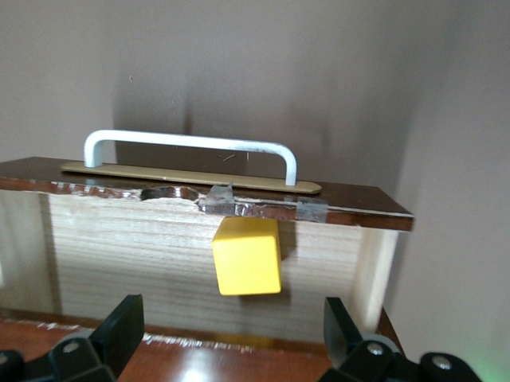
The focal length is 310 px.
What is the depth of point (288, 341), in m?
0.25
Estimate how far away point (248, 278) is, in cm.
24.4
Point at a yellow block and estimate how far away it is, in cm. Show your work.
Position in the image: (245, 242)
Opposite edges: (214, 257), (279, 254)
Span in the image = sqrt((279 - 214)^2 + (257 - 254)^2) = 65 px
True span ≈ 5.0 cm
Distance from the camera = focal length * true span / span in the image = 310 * 5.0 / 65 = 23.8 cm
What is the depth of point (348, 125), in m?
0.37
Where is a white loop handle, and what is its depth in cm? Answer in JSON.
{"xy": [92, 149], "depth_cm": 24.2}
